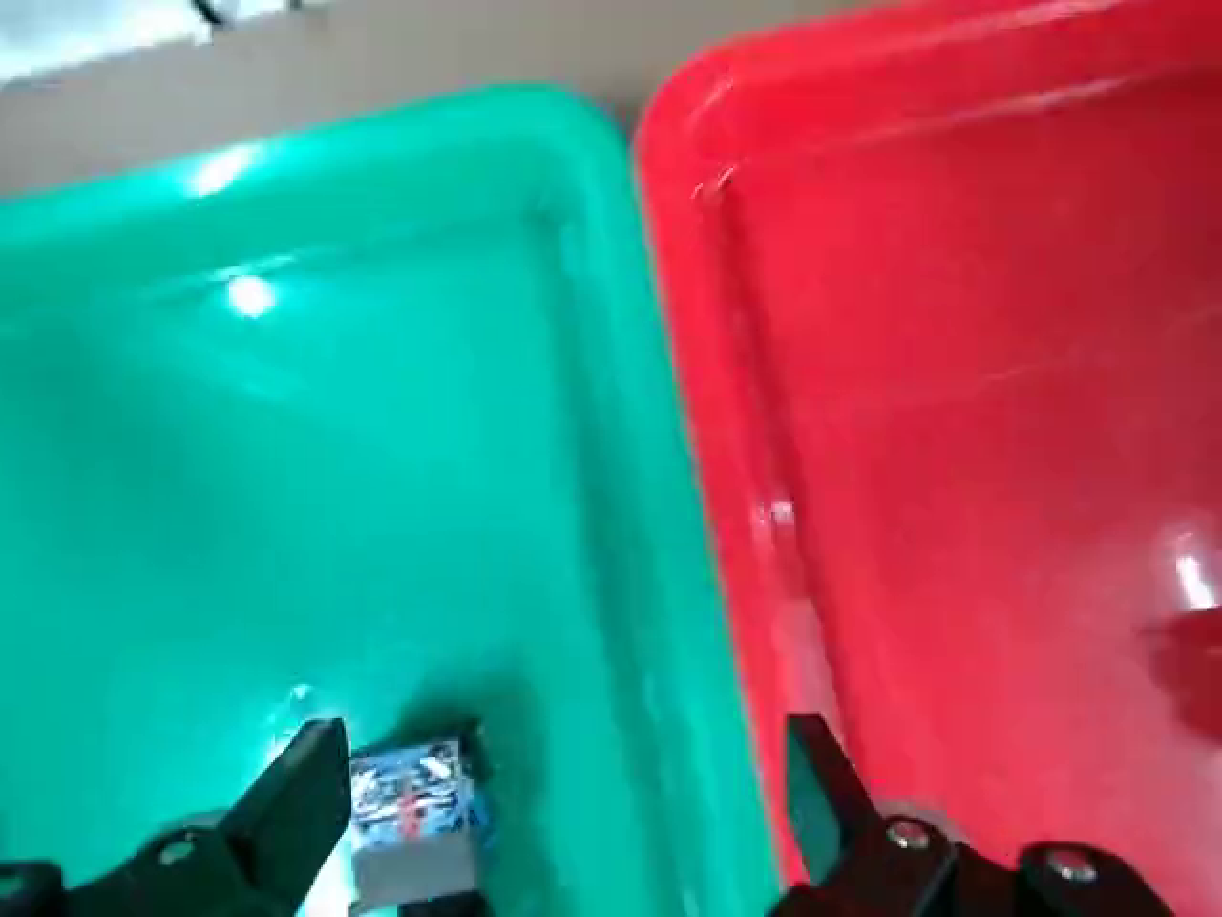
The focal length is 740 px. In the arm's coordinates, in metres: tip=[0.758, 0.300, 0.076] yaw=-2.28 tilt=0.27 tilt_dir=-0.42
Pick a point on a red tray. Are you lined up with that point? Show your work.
Red tray: pixel (936, 218)
Where the gripper would land: (603, 676)
Error right in the image ≈ 0.106 m
Error up in the image ≈ 0.139 m
Image right, in the arm's axes = (cos(yaw), sin(yaw)) = (cos(-2.28), sin(-2.28)) = (-0.651, -0.759)
Image up, in the arm's axes = (-sin(yaw), cos(yaw)) = (0.759, -0.651)
Move = error right × image right + error up × image up = 0.106 × (-0.651, -0.759) + 0.139 × (0.759, -0.651) = (0.036, -0.171) m
New position = tip + move = (0.758, 0.300) + (0.036, -0.171) = (0.794, 0.129) m
Length of the move = √(0.036² + (-0.171)²) = 0.175 m
Lined up (within 0.02 m)? 0.175 ≥ 0.02, so no
